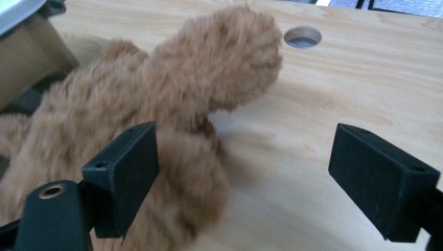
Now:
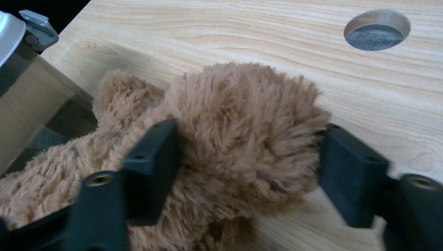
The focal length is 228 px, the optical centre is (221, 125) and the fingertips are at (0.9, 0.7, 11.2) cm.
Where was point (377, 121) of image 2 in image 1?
[304, 85]
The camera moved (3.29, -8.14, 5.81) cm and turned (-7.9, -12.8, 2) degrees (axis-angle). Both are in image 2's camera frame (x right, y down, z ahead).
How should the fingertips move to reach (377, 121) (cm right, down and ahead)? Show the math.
Match in image 1: (304, 85)
Lens distortion: small
Without the rotation = (304, 85) rotated by (7.9, 12.8, -2) degrees = (370, 40)
Parallax in y = 40 - 121 = -81 px
Pixels from centre = 40 - 125 = -85 px
Depth = (focal length * move down - pixels from centre * move ahead) / parallax = (228 * (-8.14) - (-85) * 5.81) / (-81) = (-1855.92 - (-493.85)) / (-81) = -1362.07 / (-81) = 16.8 cm
Right of the camera = (x - centre x) * depth / focal length = (377 - 221) * 16.8 / 228 = 11.5 cm
Down from the camera = (y - centre y) * depth / focal length = (121 - 125) * 16.8 / 228 = -0.3 cm
Offset = (right, down, depth) - fingertips = (11.5, -0.3, 16.8) - (0.9, 0.7, 11.2) = (10.6, -1.0, 5.6) cm
Between the fingers? no
